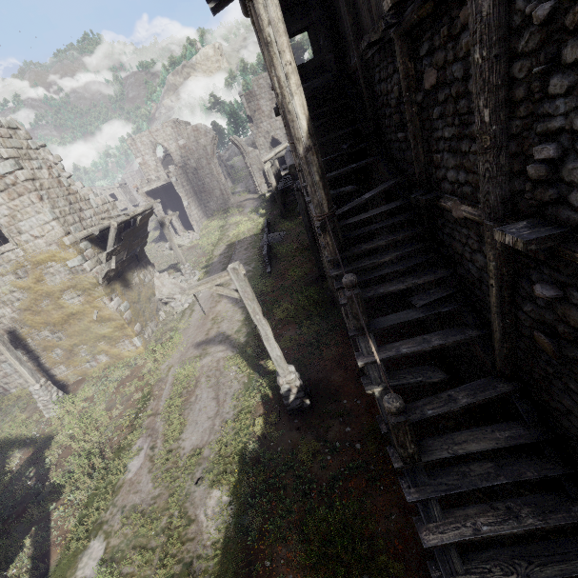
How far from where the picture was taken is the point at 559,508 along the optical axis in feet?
14.1

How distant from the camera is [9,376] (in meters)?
16.8

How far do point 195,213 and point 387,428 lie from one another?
31.6m

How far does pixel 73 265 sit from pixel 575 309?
16178 millimetres

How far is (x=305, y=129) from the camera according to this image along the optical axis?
18.9 feet

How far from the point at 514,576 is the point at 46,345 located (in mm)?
18301

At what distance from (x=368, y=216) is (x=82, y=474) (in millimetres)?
11899

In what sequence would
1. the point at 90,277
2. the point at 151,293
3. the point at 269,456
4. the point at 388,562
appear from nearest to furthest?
the point at 388,562, the point at 269,456, the point at 90,277, the point at 151,293

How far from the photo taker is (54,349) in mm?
15004

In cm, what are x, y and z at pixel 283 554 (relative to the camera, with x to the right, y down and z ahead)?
(-12, 534, 625)

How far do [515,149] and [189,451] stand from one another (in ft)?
33.5

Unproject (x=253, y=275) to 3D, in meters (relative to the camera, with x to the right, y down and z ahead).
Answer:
(-2.15, -0.84, 18.50)

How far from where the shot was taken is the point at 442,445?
4931 mm

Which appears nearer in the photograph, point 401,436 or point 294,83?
point 401,436

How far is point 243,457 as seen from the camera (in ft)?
27.9

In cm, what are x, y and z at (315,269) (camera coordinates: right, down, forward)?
(144, -112, 1660)

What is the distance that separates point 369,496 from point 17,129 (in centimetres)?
1805

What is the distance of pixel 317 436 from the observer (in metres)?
8.24

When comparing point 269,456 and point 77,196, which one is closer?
point 269,456

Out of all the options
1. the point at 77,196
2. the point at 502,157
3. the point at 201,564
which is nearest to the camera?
the point at 502,157

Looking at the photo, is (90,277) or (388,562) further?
(90,277)

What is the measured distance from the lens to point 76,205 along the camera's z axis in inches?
567

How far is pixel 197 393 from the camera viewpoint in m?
11.2
